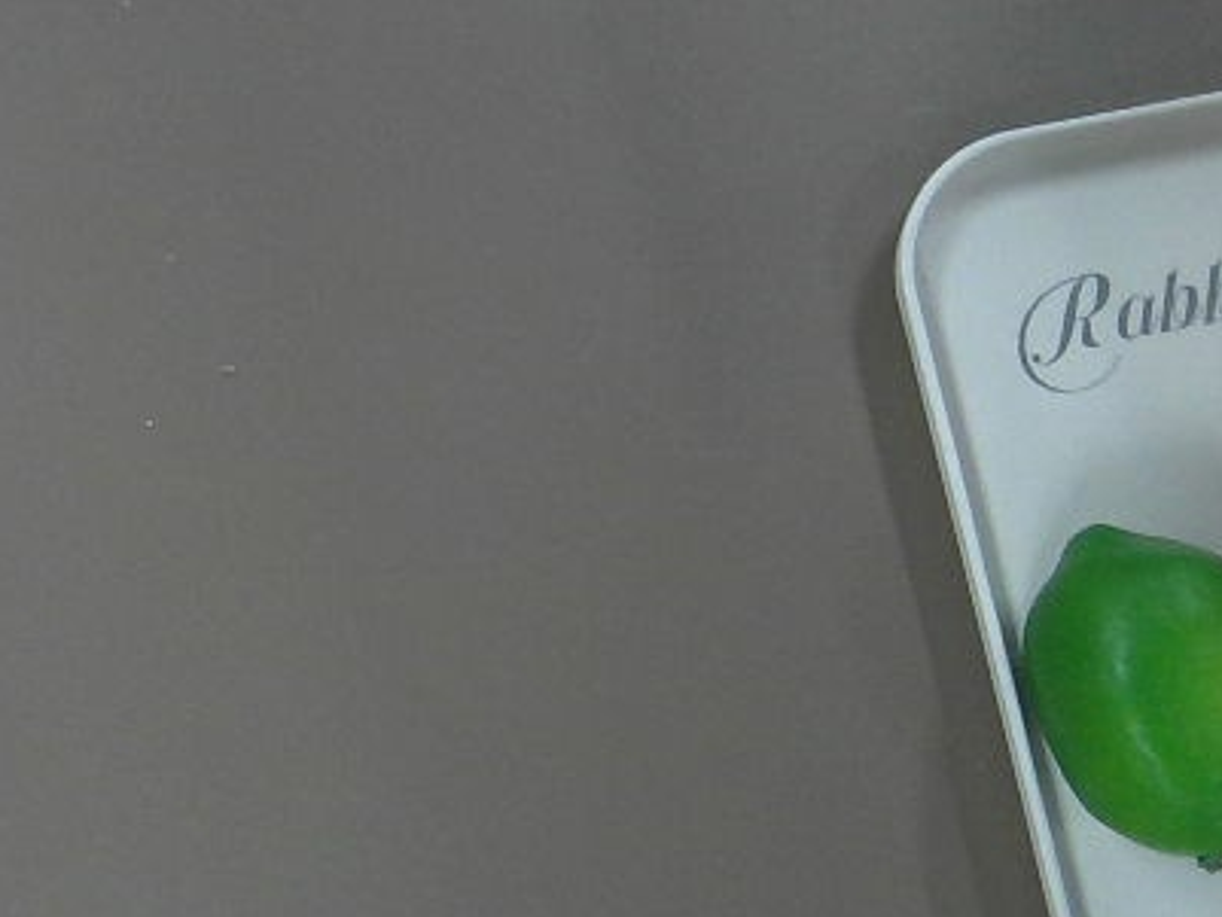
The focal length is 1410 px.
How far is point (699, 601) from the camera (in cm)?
33.3
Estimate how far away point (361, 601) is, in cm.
32.9
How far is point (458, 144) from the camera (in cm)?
34.2
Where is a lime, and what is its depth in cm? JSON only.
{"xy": [1156, 656], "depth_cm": 29.3}
